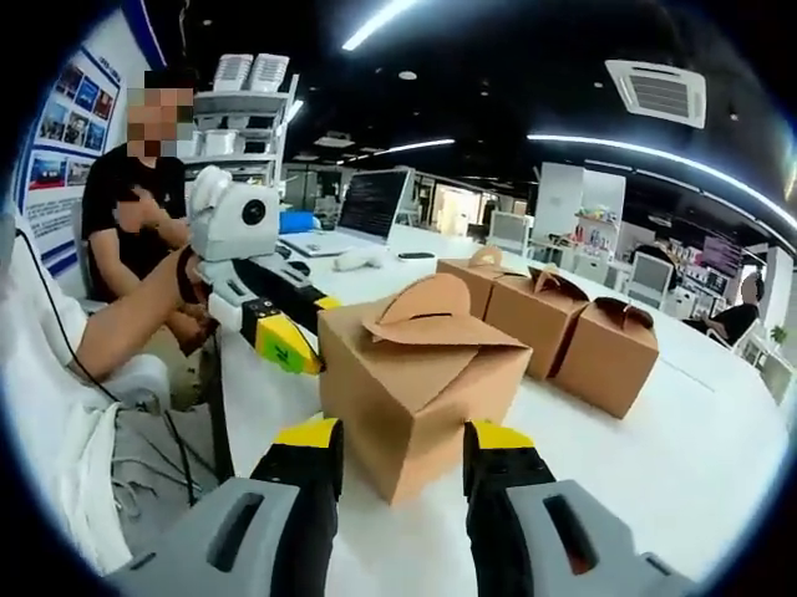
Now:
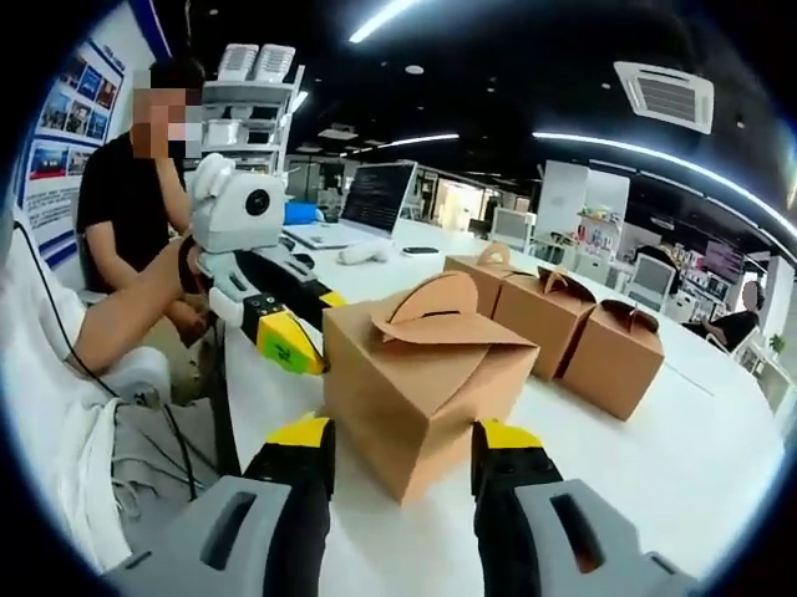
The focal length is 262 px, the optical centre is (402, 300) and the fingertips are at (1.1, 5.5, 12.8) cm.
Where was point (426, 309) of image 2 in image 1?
[416, 310]
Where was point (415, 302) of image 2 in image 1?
[404, 303]
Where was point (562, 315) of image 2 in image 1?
[553, 314]
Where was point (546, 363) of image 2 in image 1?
[539, 364]
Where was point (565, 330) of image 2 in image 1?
[557, 329]
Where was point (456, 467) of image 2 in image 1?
[455, 467]
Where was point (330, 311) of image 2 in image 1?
[324, 313]
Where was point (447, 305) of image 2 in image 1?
[438, 307]
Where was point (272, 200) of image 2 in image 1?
[267, 210]
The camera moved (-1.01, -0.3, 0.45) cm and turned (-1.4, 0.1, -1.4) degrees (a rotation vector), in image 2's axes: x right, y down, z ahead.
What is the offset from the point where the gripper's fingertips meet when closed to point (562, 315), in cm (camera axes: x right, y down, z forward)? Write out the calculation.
Match in image 1: (553, 314)
Lens distortion: too large to triangulate
Estimated depth: about 22.3 cm
Right of the camera: about 15.7 cm
Down from the camera: about 1.5 cm
Offset = (right, down, depth) - fingertips = (15.7, 1.5, 22.3) - (1.1, 5.5, 12.8) = (14.6, -4.0, 9.5) cm
Would the fingertips close on that exact spot? no
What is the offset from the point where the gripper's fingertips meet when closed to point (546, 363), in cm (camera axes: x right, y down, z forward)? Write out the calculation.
Match in image 1: (539, 364)
Lens distortion: too large to triangulate
Estimated depth: about 24.0 cm
Right of the camera: about 15.1 cm
Down from the camera: about 6.7 cm
Offset = (right, down, depth) - fingertips = (15.1, 6.7, 24.0) - (1.1, 5.5, 12.8) = (14.0, 1.2, 11.2) cm
Would the fingertips close on that exact spot? no
